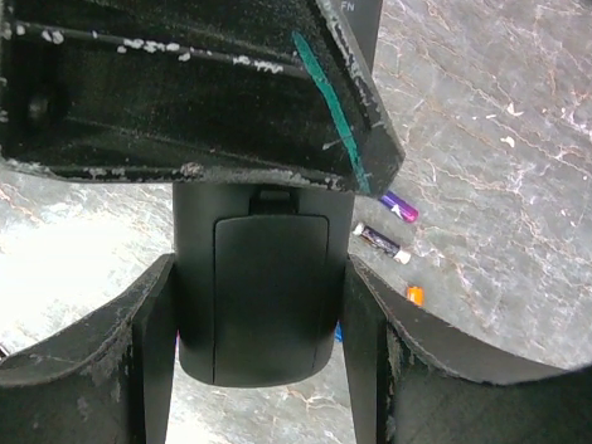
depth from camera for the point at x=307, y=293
12.6 cm
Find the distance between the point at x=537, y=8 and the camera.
38.3 cm
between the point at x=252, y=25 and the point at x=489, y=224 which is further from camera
the point at x=489, y=224
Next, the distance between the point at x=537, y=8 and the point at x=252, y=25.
38.0 cm
